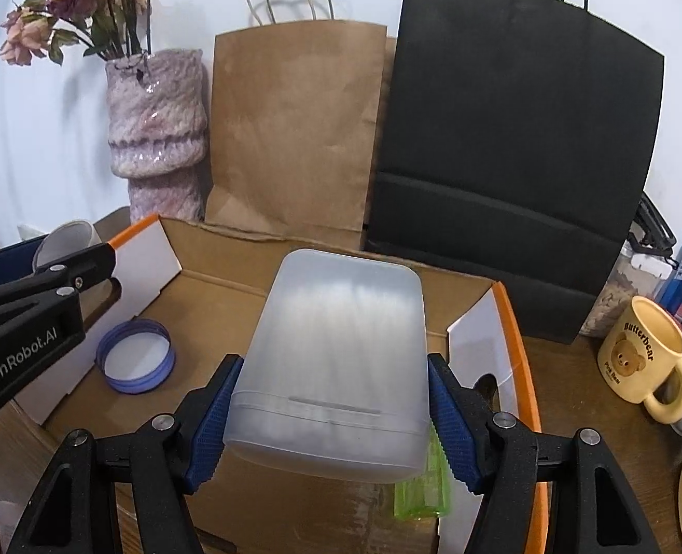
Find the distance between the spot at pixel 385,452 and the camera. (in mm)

79 mm

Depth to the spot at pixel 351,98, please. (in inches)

10.4 in

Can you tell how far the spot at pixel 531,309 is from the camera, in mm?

274 mm

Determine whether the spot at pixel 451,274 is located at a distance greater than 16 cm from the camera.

Yes

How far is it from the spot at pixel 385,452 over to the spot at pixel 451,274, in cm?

18.5 cm

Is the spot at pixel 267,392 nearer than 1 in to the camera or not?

No

